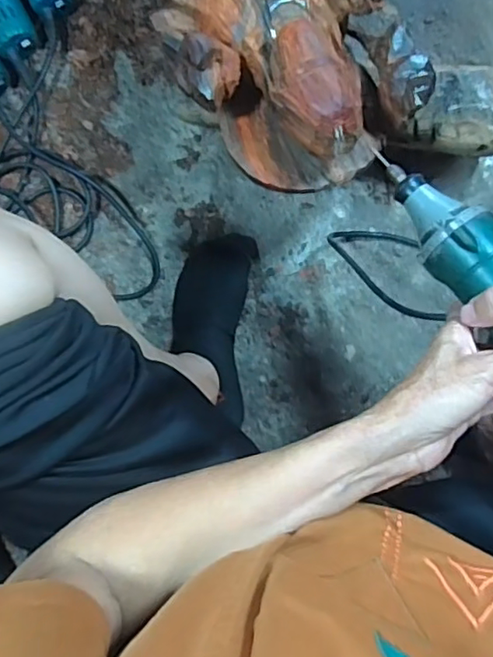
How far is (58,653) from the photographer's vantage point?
25.0cm

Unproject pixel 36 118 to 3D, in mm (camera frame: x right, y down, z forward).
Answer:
(-252, -253, 689)

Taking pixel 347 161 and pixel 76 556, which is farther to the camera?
pixel 347 161

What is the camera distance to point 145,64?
2.217ft

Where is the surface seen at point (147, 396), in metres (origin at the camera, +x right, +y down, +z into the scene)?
(-0.065, 0.044, 0.383)

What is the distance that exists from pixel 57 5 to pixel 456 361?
59.2 cm

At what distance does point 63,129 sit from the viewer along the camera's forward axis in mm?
690

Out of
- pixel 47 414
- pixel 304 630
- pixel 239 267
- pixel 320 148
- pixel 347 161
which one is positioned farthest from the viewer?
pixel 239 267

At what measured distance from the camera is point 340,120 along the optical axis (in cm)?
42.2

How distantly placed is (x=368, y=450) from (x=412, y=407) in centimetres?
3.7

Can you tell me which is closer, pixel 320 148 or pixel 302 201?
pixel 320 148

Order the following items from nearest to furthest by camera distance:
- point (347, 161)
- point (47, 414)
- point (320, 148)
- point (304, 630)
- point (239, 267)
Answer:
point (304, 630) < point (47, 414) < point (320, 148) < point (347, 161) < point (239, 267)

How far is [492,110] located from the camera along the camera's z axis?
1.768 feet

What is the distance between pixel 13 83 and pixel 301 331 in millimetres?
456

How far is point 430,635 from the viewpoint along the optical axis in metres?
0.319

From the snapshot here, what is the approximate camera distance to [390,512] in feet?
1.317

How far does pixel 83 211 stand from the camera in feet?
2.269

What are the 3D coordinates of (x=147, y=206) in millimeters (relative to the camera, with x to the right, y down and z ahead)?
(-118, -145, 687)

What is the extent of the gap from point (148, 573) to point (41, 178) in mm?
503

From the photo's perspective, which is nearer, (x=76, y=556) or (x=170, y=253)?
(x=76, y=556)

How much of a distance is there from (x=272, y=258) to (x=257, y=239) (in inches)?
1.12

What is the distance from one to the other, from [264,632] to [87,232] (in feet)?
1.755

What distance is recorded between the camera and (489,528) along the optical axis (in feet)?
1.396
